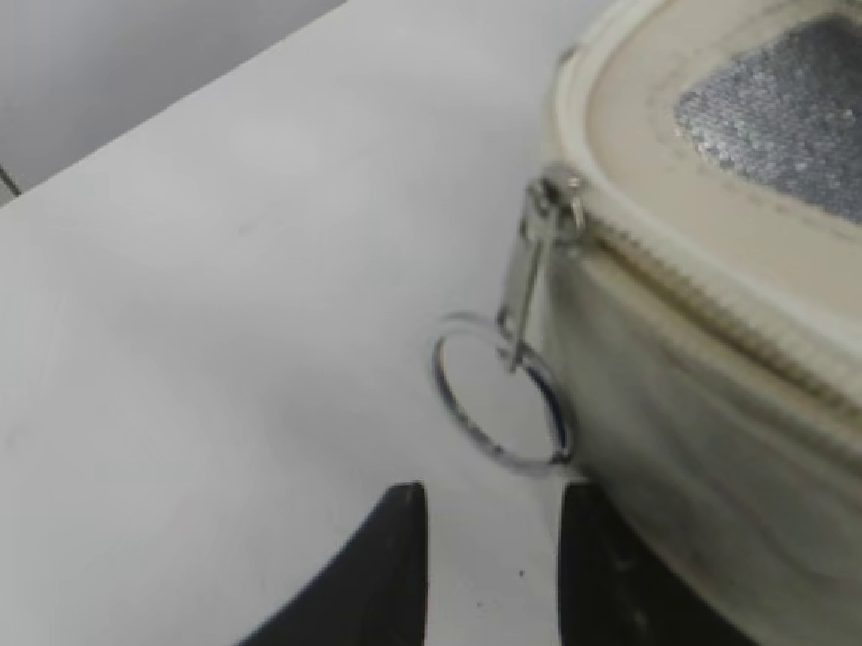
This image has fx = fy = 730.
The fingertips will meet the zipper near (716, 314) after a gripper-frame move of 2.4cm to the right, 4.8cm up and 2.1cm back.
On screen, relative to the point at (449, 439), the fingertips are lower.
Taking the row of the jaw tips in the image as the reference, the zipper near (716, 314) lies above it.
